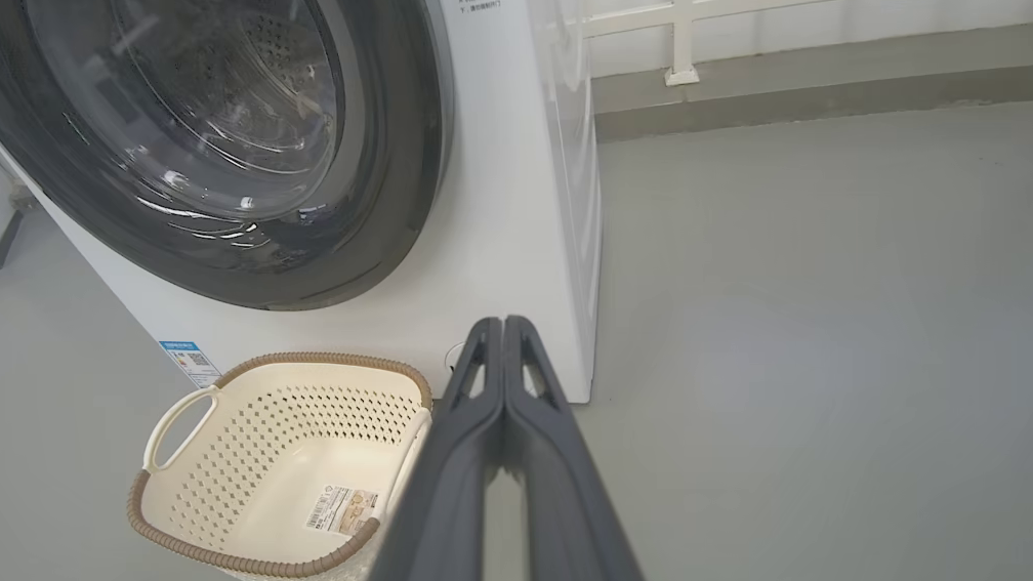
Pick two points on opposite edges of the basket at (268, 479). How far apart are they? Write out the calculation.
Real span ≈ 22.5 cm
Endpoints: (230, 573), (322, 353)
Apparent span = √((322 - 230)² + (573 - 353)²) = 238 px
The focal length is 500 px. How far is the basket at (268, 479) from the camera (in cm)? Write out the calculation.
Distance from the camera = focal length × real span / apparent span = 500 × 22.5 / 238 = 47.3 cm
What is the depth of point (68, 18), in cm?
42.2
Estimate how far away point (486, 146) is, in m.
0.386
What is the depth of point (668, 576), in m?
0.422
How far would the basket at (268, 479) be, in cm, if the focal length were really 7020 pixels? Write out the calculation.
Distance from the camera = focal length × real span / apparent span = 7020 × 22.5 / 238 = 663.7 cm
